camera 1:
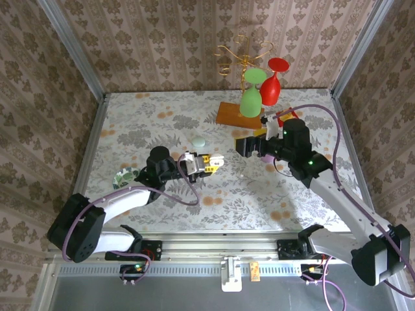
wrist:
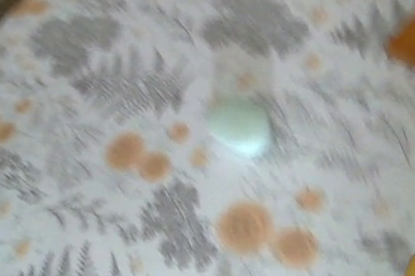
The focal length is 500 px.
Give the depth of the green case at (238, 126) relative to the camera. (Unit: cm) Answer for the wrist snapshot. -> 40.6 centimetres
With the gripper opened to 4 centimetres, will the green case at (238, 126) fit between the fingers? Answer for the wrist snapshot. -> no
